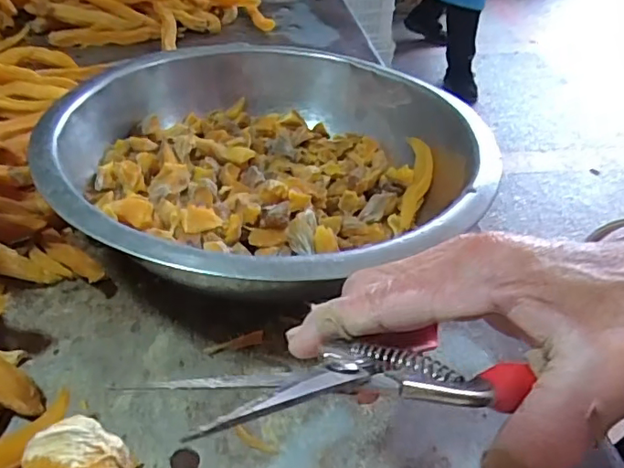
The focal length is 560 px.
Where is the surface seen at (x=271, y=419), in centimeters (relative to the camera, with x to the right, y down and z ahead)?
(-2.2, 9.9, 30.3)

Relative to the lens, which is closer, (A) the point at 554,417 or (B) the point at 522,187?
(A) the point at 554,417

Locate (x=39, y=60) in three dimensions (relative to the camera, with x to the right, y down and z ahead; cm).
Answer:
(-31.0, -19.7, 61.7)

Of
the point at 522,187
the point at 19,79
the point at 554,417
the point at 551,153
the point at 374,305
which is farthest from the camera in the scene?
the point at 551,153

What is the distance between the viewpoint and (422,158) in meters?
0.42

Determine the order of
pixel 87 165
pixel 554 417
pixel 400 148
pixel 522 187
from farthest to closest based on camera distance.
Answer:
pixel 522 187 > pixel 400 148 > pixel 87 165 > pixel 554 417

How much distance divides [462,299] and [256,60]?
0.36 metres

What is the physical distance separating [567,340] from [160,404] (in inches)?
8.36

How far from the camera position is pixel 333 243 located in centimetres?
35.0

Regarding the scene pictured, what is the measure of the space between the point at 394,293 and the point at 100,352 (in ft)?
0.68

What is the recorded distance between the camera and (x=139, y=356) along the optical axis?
0.33m

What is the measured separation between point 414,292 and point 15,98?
46.1cm

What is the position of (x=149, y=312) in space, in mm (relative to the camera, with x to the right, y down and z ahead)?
(-103, 49, 348)

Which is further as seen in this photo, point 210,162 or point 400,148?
point 400,148

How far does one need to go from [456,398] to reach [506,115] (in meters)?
2.37

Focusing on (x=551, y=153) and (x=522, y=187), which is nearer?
(x=522, y=187)

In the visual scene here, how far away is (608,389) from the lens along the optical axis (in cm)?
17.2

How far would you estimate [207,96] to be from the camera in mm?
479

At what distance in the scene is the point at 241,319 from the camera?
35.0cm

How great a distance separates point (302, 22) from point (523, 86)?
6.687ft

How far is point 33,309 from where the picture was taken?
346 mm

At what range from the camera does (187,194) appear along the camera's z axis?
0.38m

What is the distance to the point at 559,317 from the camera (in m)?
0.18
